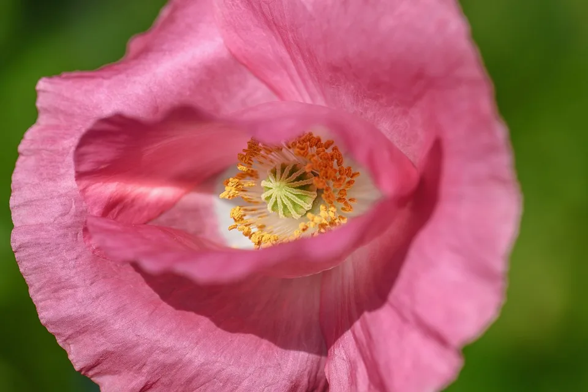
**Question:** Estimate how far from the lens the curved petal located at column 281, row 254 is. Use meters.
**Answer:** 0.138 m

